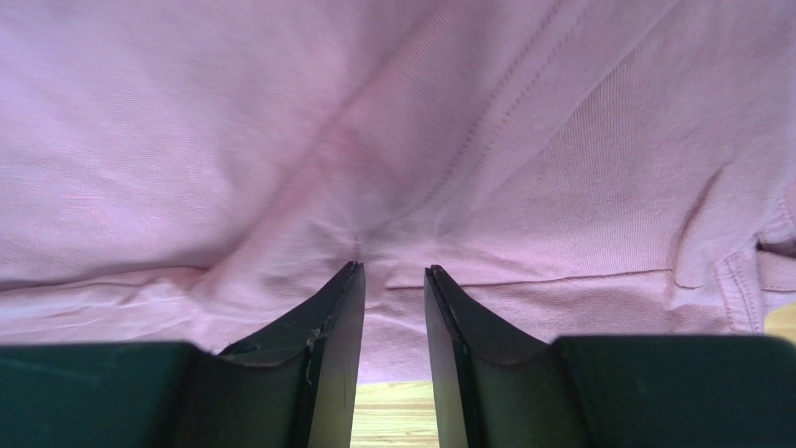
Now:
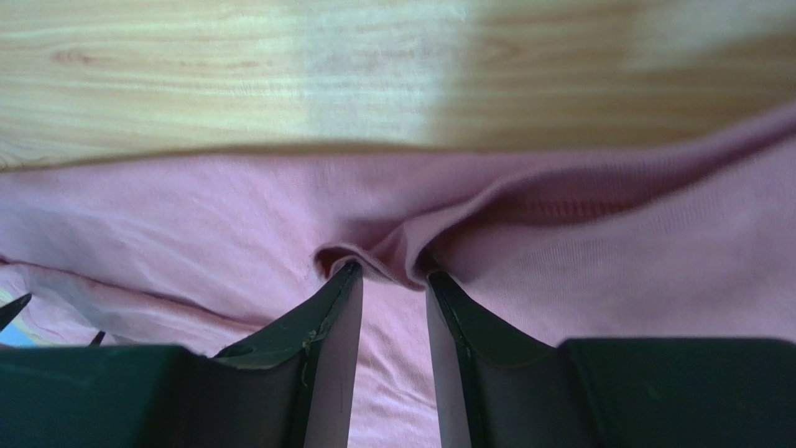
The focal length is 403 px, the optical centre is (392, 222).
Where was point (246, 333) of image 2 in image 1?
[96, 295]
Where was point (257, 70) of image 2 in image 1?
out of view
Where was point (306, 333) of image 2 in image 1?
on the gripper
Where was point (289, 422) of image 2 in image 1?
on the gripper
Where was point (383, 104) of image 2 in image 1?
out of view
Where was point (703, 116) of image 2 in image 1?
out of view
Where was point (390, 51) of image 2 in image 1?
out of view
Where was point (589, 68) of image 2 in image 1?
out of view
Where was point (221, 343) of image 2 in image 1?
[75, 324]
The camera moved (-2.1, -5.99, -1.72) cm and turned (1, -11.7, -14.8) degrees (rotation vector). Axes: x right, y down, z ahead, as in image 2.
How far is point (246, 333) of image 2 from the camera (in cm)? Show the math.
Same point in image 1: (96, 295)
Lens distortion: small
Corrected for the turn = (96, 295) rotated by (-1, 11.7, 14.8) degrees = (198, 234)
Disparity in y = 234 - 333 = -99 px
Pixels from centre = 234 - 222 = 12 px
Depth = (focal length × move down - pixels from centre × move ahead) / disparity = (403 × (-5.99) - 12 × (-1.72)) / (-99) = (-2413.97 - (-20.64)) / (-99) = -2393.33 / (-99) = 24.2 cm
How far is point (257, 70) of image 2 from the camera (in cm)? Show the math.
Same point in image 1: out of view, so can't triangulate
Depth ≈ 13.0 cm
